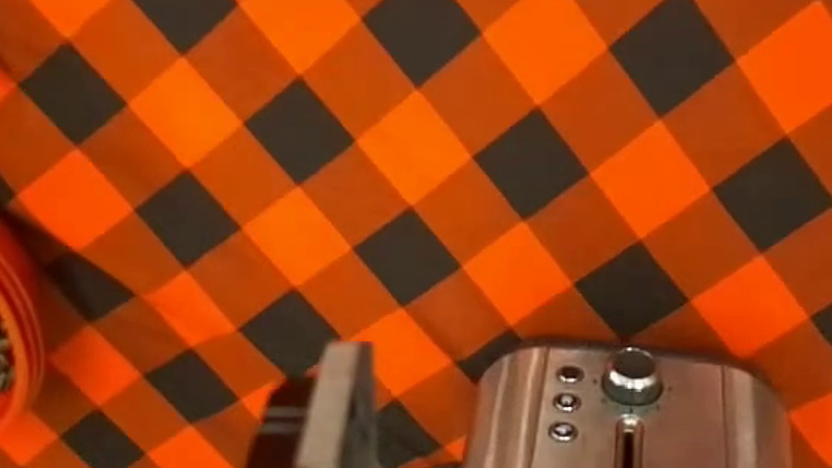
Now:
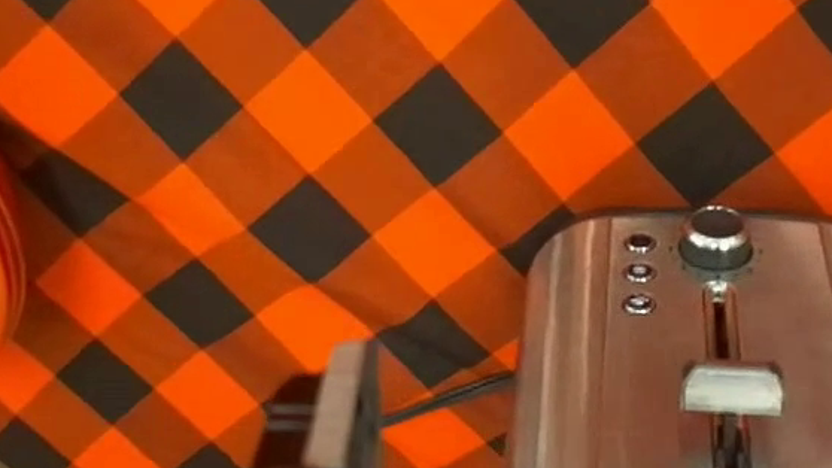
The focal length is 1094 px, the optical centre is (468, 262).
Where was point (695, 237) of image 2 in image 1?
[614, 376]
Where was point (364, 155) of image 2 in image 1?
[343, 275]
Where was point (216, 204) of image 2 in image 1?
[212, 306]
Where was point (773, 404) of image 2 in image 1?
out of view
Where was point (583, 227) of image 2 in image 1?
[526, 353]
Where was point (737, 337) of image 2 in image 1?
[640, 467]
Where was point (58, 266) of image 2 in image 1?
[70, 345]
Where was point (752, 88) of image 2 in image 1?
[672, 248]
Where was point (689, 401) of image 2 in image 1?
out of view
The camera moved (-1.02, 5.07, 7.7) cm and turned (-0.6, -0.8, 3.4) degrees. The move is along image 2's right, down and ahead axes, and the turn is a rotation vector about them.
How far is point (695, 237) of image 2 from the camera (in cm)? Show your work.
Same point in image 1: (614, 376)
Lens distortion: small
Without the rotation = (614, 376) rotated by (0.6, 0.8, -3.4) degrees = (636, 355)
Parallax in y = 355 - 237 = 118 px
Pixels from centre = 355 - 262 = 93 px
Depth = (focal length * move down - pixels from centre * move ahead) / parallax = (1094 * 5.07 - 93 * 7.7) / 118 = (5546.58 - 716.1) / 118 = 4830.48 / 118 = 40.9 cm
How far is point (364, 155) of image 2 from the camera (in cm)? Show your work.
Same point in image 1: (343, 275)
Lens distortion: small
Without the rotation = (343, 275) rotated by (0.6, 0.8, -3.4) degrees = (359, 270)
Parallax in y = 270 - 155 = 115 px
Pixels from centre = 270 - 262 = 8 px
Depth = (focal length * move down - pixels from centre * move ahead) / parallax = (1094 * 5.07 - 8 * 7.7) / 115 = (5546.58 - 61.6) / 115 = 5484.98 / 115 = 47.7 cm
